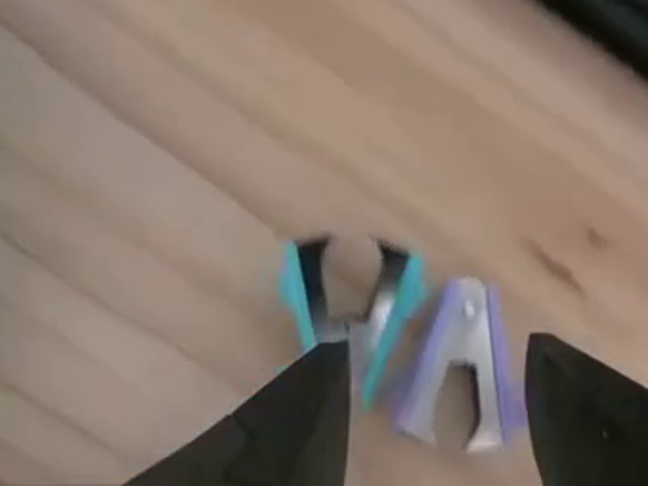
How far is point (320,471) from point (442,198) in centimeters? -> about 16.2 cm
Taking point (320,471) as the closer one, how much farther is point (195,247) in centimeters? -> about 14.5 cm
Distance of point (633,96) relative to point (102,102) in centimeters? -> about 19.9 cm
